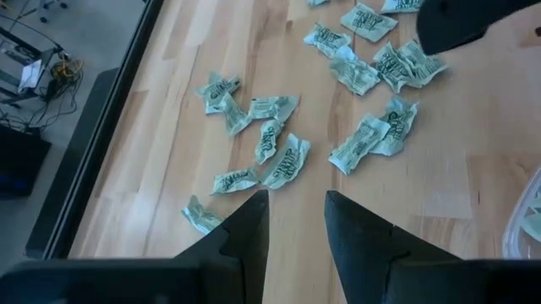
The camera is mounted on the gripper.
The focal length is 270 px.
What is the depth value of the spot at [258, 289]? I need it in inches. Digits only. 3.1
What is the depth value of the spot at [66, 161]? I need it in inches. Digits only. 76.3
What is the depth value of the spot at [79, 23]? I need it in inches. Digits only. 109.6
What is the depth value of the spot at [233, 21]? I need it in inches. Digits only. 15.6
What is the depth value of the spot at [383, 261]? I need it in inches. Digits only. 2.4
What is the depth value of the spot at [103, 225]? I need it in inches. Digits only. 13.8
